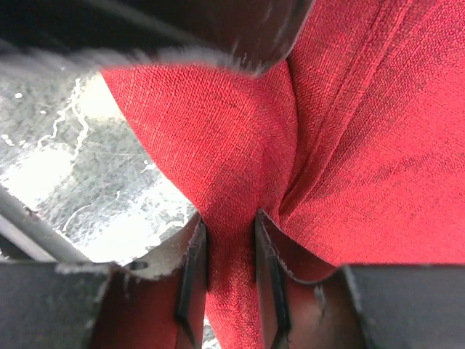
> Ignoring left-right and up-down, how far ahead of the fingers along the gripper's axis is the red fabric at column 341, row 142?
14 mm
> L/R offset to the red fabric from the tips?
right by 50 mm
